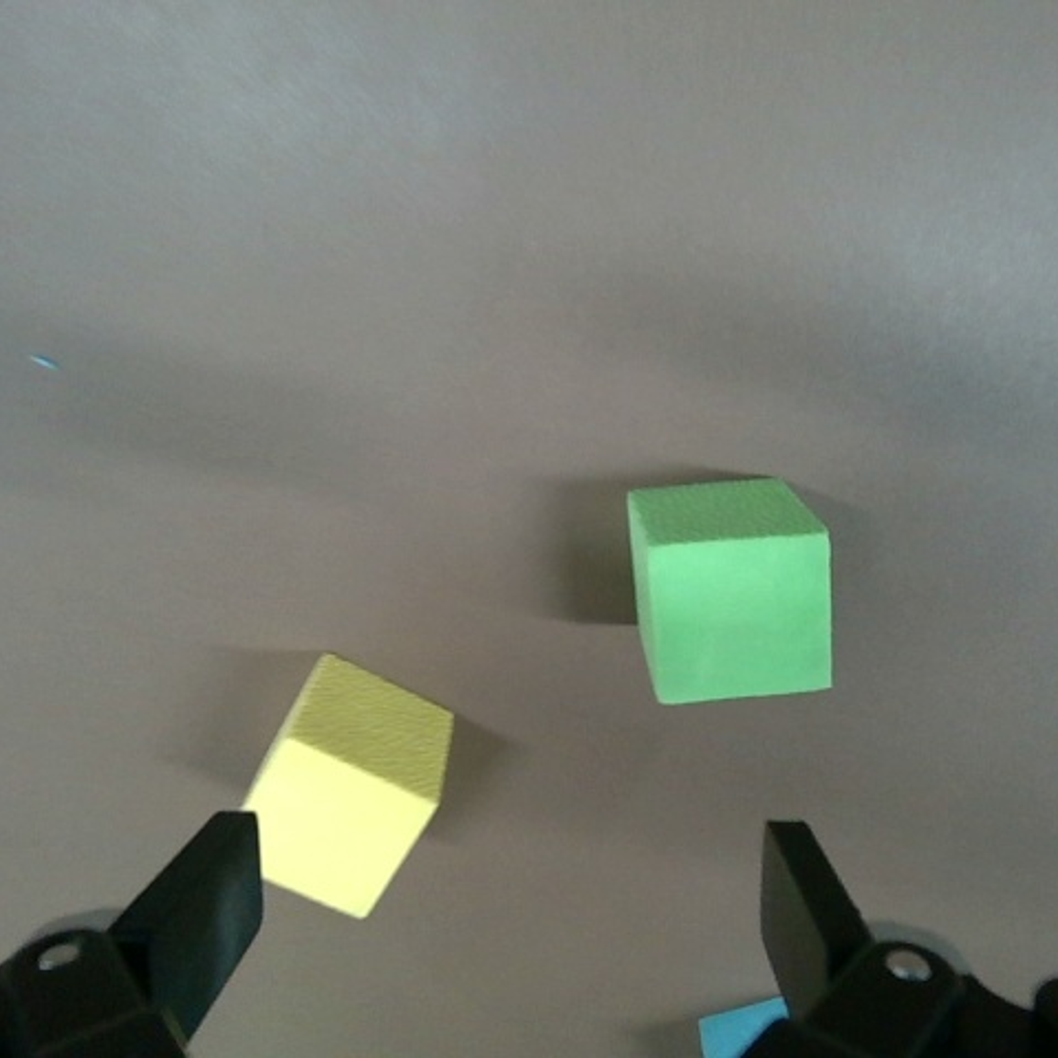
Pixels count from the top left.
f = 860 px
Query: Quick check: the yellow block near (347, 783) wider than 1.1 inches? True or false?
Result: True.
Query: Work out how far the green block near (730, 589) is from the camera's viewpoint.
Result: 10.9 inches.
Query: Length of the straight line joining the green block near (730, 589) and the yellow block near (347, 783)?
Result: 6.0 inches.
